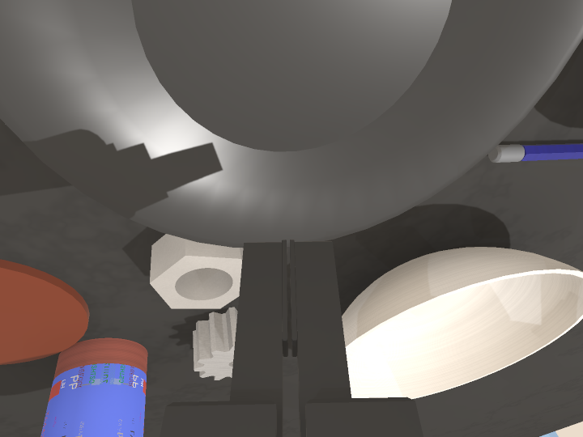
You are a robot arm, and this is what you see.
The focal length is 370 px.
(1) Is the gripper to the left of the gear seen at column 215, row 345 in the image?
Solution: no
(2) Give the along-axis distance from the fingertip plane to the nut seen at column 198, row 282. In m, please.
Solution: 0.033
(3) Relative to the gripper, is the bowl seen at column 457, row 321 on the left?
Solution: no
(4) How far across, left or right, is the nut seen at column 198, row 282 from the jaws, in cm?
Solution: 4.2 to the left
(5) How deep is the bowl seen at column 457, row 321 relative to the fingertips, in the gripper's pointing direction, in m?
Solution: 0.064
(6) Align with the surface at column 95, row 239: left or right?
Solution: left
